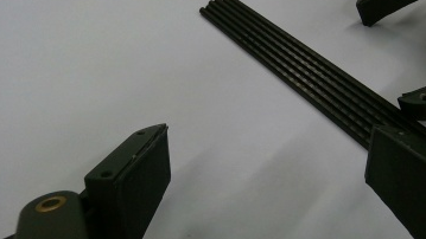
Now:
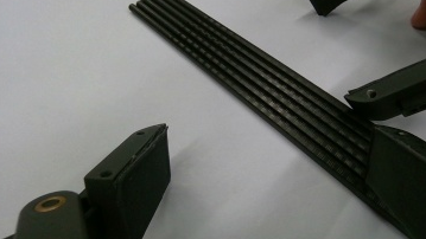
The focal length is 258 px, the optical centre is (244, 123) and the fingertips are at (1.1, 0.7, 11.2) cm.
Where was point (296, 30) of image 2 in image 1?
[344, 38]
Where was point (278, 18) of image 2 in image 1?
[329, 26]
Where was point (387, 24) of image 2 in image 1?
[424, 36]
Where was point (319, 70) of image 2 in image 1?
[368, 74]
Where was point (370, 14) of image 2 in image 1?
[409, 27]
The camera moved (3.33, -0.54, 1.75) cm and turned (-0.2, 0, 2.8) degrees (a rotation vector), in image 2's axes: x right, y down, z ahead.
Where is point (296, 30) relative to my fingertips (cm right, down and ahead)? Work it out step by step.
In image 1: (344, 38)
Lens distortion: small
With the camera's turn undone = (344, 38) rotated by (0.2, 0, -2.8) degrees = (340, 32)
Shift in x = 340 - 296 = 44 px
Pixels from centre = 340 - 244 = 96 px
Depth = (focal length * move right - pixels from centre * move ahead) / shift = (258 * 3.33 - 96 * 1.75) / 44 = (859.14 - 168) / 44 = 691.14 / 44 = 15.7 cm
Right of the camera = (x - centre x) * depth / focal length = (296 - 244) * 15.7 / 258 = 3.2 cm
Down from the camera = (y - centre y) * depth / focal length = (30 - 123) * 15.7 / 258 = -5.7 cm
Offset = (right, down, depth) - fingertips = (3.2, -5.7, 15.7) - (1.1, 0.7, 11.2) = (2.1, -6.4, 4.5) cm
Between the fingers? no
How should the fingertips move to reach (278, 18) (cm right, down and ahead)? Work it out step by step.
In image 1: (329, 26)
Lens distortion: small
With the camera's turn undone = (329, 26) rotated by (0.2, 0, -2.8) degrees = (324, 21)
Shift in x = 324 - 278 = 46 px
Pixels from centre = 324 - 244 = 80 px
Depth = (focal length * move right - pixels from centre * move ahead) / shift = (258 * 3.33 - 80 * 1.75) / 46 = (859.14 - 140) / 46 = 719.14 / 46 = 15.6 cm
Right of the camera = (x - centre x) * depth / focal length = (278 - 244) * 15.6 / 258 = 2.1 cm
Down from the camera = (y - centre y) * depth / focal length = (18 - 123) * 15.6 / 258 = -6.3 cm
Offset = (right, down, depth) - fingertips = (2.1, -6.3, 15.6) - (1.1, 0.7, 11.2) = (1.0, -7.0, 4.4) cm
Between the fingers? no
